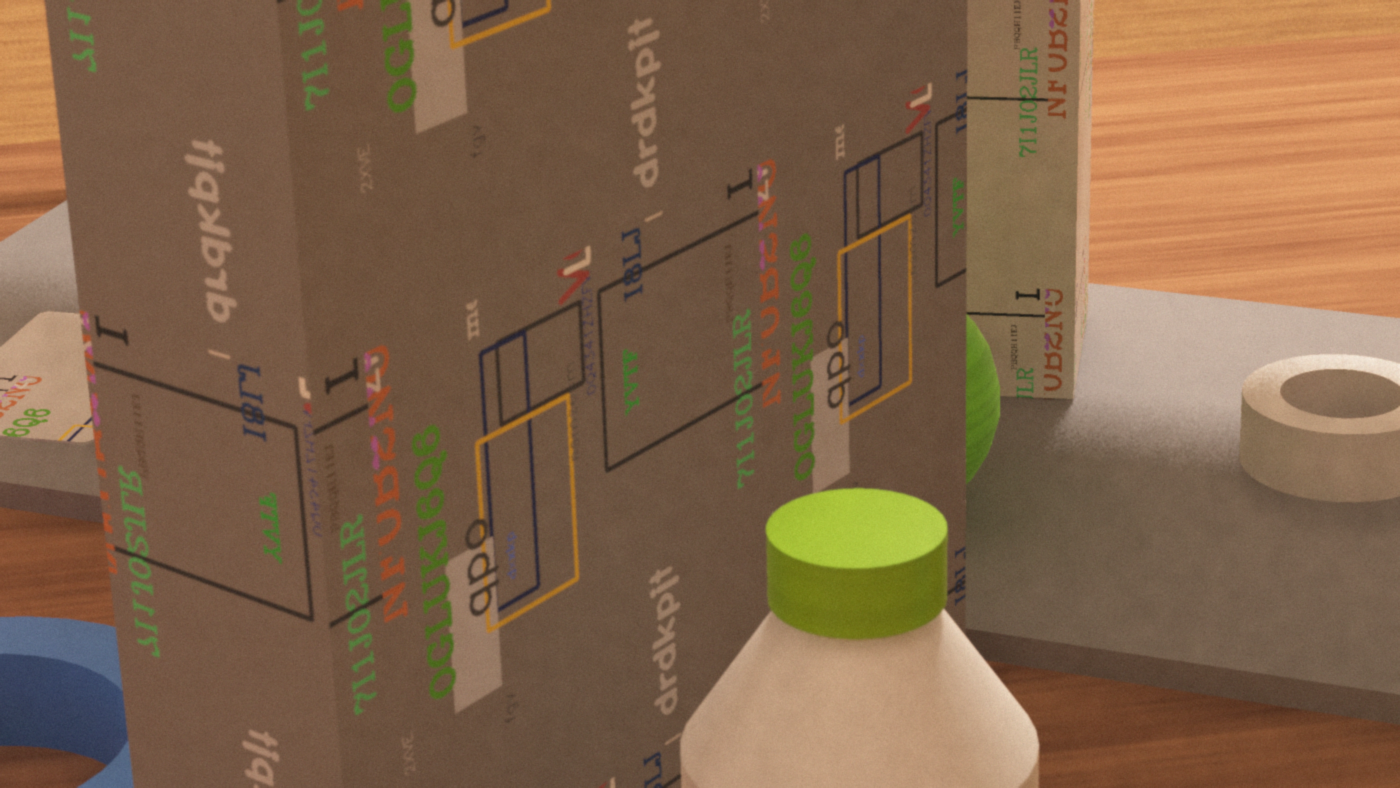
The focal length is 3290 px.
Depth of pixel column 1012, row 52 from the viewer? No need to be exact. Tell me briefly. 861 mm from the camera.
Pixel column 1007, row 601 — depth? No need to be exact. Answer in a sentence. Pixel column 1007, row 601 sits about 791 mm away.
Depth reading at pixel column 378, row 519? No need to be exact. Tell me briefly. Close to 570 mm.
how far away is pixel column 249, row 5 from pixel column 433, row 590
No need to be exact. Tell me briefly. Somewhere around 118 mm.
